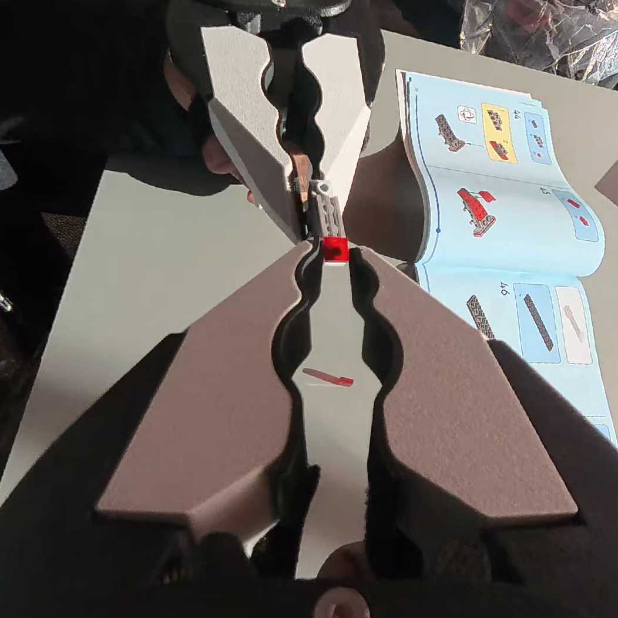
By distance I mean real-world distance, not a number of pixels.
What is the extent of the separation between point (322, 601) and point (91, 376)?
23.5 cm

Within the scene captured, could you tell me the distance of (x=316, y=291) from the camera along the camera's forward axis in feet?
0.430

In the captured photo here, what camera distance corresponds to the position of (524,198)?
12.49 inches

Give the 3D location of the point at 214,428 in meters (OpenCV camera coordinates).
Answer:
(-0.015, 0.019, 0.078)

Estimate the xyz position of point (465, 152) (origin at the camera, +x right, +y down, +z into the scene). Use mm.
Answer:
(124, -123, 355)

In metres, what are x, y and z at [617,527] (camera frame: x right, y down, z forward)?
(0.042, 0.029, 0.062)

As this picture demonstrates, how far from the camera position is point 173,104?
0.282 m

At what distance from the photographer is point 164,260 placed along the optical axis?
0.290 meters

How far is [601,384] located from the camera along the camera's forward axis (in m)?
0.305

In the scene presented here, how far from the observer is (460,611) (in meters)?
0.052

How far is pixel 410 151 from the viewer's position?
0.345 meters

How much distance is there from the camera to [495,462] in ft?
0.233

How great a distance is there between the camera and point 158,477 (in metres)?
0.071
